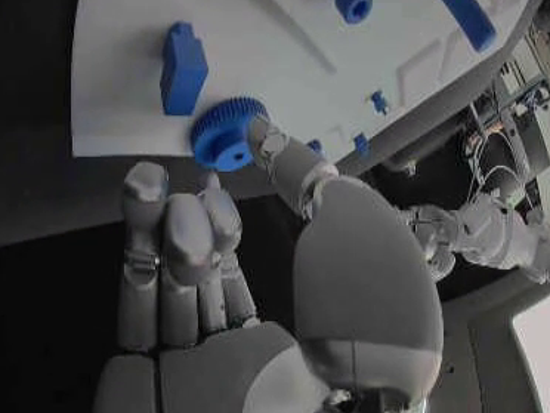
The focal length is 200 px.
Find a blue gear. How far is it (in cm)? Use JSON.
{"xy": [218, 139], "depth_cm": 12.6}
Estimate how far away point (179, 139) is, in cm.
13.4
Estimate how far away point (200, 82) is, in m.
0.065
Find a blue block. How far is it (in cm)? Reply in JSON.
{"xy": [185, 68], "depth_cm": 5.8}
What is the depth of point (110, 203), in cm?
17.0
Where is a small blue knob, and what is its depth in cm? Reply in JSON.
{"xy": [354, 2], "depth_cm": 5.2}
